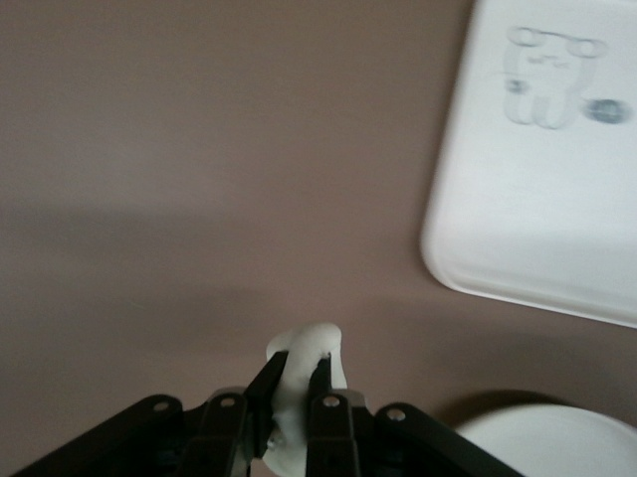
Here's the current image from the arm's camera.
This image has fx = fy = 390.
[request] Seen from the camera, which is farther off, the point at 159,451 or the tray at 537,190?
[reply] The tray at 537,190.
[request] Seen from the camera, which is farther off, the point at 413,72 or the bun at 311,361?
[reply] The point at 413,72.
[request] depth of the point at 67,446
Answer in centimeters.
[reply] About 9.7 centimeters.
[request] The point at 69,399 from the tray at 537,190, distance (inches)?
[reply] About 14.9 inches.
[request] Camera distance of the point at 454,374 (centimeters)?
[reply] About 28.2 centimeters.
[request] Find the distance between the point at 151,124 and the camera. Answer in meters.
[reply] About 0.273 meters.
